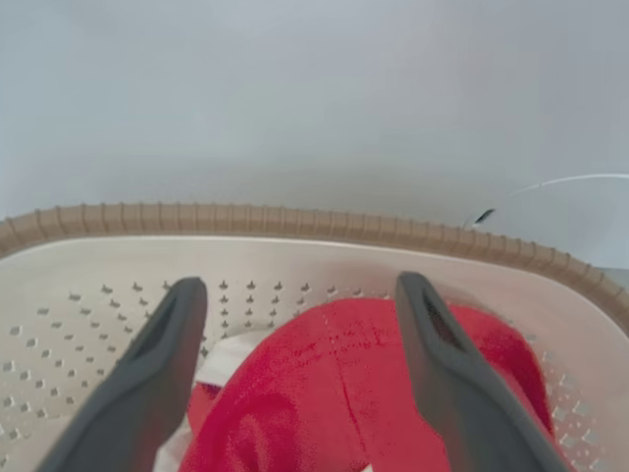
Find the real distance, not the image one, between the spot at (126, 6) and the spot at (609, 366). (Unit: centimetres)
Approx. 22.0 cm

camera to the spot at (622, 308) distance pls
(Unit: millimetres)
Approx. 162 mm

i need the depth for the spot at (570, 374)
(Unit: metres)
Approx. 0.182 m

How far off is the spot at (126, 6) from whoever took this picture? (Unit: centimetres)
Approx. 17.7 cm

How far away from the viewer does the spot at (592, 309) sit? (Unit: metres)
Approx. 0.167 m

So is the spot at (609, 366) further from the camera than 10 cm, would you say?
Yes

